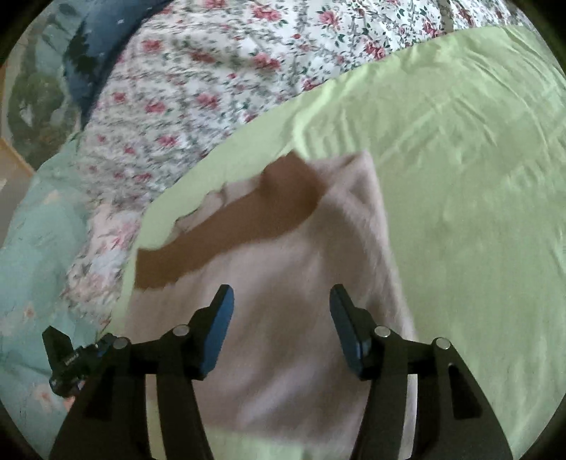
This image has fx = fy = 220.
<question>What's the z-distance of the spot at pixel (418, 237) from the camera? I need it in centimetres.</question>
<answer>14.4</answer>
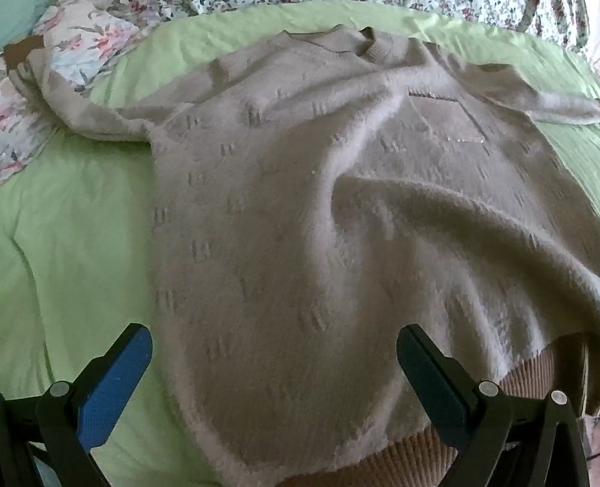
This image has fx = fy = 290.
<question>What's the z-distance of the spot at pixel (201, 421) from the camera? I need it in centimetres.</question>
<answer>16.4</answer>
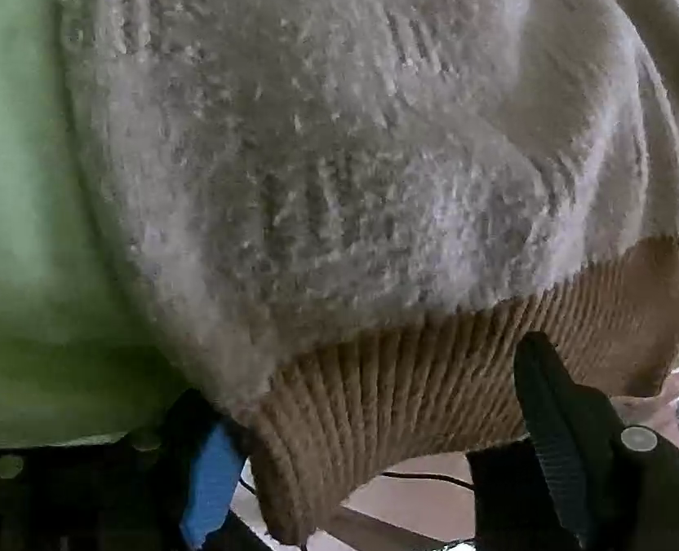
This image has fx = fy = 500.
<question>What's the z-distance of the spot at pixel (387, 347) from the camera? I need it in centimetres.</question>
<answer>11.3</answer>
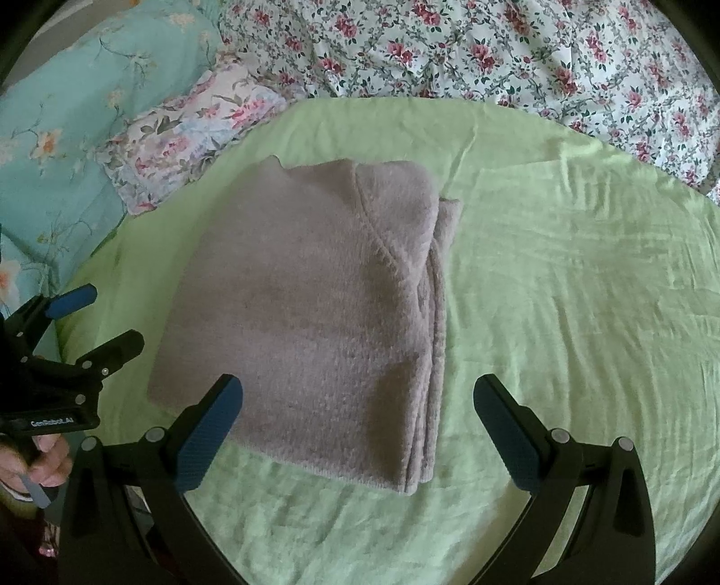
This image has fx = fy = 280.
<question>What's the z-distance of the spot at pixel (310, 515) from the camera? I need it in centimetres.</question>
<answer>15.0</answer>
